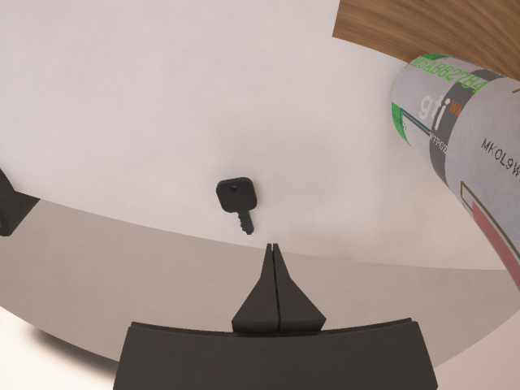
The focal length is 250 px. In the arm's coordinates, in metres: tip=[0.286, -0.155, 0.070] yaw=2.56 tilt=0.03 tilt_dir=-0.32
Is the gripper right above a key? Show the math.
Key: at (238, 200)
Going straight down, the gripper lands at: (271, 218)
Error right in the picture ≈ -0.020 m
Error up in the picture ≈ 0.017 m
Picture right, in the arm's axes = (cos(yaw), sin(yaw)) = (cos(2.56), sin(2.56)) = (-0.836, 0.549)
Picture up, in the arm's axes = (-sin(yaw), cos(yaw)) = (-0.549, -0.836)
Move = error right × picture right + error up × picture up = -0.020 × (-0.836, 0.549) + 0.017 × (-0.549, -0.836) = (0.007, -0.025) m
New position = tip + move = (0.286, -0.155) + (0.007, -0.025) = (0.293, -0.180) m
Distance to move = √(0.007² + (-0.025)²) = 0.026 m
Lined up (within 0.02 m)? 0.026 ≥ 0.02, so no
